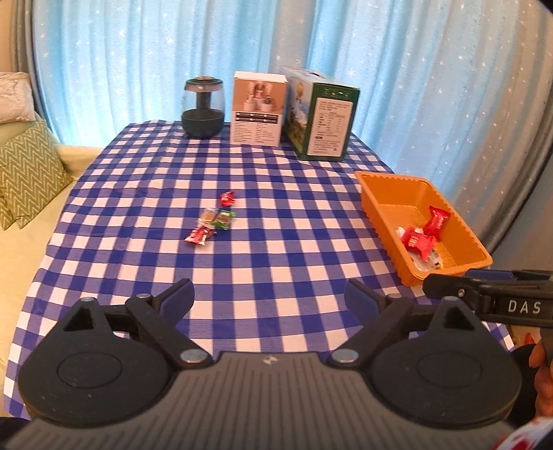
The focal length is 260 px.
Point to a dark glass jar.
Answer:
(203, 107)

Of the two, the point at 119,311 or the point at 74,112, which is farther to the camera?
the point at 74,112

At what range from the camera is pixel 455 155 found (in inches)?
34.73

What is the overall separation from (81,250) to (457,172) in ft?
4.452

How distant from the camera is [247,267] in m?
0.366

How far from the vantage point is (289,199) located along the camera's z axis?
1.637 feet

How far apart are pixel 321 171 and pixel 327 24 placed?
1.863 ft

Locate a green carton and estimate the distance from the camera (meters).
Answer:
[320,116], 0.560 meters

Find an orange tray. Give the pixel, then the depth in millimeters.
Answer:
[391,178], 502 millimeters

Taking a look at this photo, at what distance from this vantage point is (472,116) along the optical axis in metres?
0.755

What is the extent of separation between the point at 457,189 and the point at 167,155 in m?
1.247

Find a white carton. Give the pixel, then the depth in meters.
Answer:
(258,109), 0.609 meters

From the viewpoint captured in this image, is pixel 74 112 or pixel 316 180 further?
pixel 74 112

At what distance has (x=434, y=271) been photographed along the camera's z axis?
12.16 inches

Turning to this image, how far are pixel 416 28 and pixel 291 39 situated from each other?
463mm

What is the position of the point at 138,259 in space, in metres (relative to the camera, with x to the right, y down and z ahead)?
(-0.195, 0.060, 0.346)

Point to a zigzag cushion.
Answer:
(28, 166)

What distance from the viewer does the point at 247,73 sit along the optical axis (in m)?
0.595

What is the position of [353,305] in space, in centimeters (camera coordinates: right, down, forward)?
(4.2, 4.3, 12.0)

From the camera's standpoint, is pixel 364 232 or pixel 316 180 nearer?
pixel 364 232

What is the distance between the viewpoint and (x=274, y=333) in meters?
0.292

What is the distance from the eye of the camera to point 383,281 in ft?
1.209
